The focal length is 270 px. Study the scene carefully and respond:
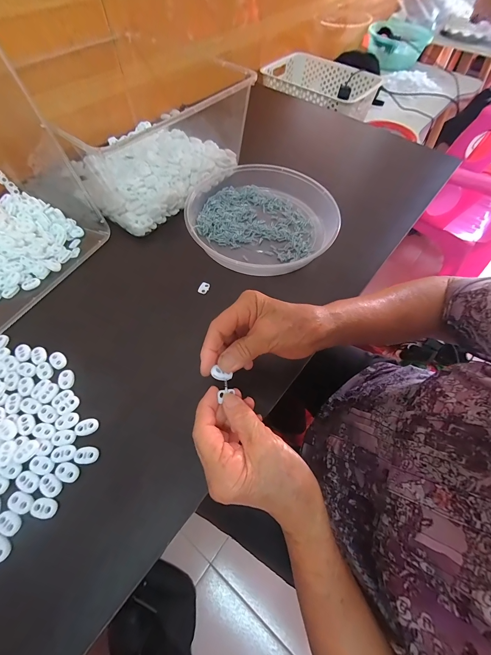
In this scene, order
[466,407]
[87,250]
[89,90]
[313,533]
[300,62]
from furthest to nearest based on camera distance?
[300,62] > [89,90] > [87,250] > [466,407] > [313,533]

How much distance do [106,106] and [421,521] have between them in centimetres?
79.8

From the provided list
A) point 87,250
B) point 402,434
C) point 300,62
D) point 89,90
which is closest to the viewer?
point 402,434

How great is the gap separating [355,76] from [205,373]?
1.03 m

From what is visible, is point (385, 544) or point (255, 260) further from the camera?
point (255, 260)

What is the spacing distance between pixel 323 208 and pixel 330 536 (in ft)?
1.46

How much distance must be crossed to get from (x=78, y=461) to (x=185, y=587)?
803 mm

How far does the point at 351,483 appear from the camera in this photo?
30.1cm

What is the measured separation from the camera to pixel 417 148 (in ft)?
1.91

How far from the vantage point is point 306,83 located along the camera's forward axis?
0.90 meters

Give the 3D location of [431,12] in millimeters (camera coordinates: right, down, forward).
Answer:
(839, -1420, 1224)

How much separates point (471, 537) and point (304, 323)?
0.19 meters

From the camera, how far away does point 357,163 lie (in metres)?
0.61

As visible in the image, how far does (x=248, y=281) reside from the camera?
15.88 inches

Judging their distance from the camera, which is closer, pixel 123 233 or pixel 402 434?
pixel 402 434

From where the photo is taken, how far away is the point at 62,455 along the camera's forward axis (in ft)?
0.89

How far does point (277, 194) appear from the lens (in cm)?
48.9

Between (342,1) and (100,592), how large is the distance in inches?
68.73

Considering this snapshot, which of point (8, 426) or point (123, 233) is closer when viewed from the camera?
point (8, 426)

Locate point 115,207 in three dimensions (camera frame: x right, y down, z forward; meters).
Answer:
(-0.200, -0.185, 0.418)

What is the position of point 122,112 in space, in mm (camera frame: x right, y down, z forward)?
(-258, -452, 570)

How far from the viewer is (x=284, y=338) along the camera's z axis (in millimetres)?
241

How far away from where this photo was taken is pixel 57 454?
0.886 ft
